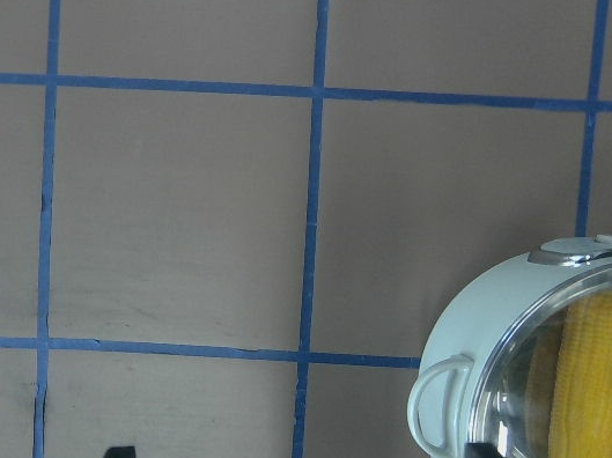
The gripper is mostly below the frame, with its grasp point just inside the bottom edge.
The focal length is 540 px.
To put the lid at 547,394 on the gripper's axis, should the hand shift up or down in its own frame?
Down
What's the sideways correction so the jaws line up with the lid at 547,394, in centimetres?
Right 23.4 centimetres
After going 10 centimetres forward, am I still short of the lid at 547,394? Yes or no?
Yes
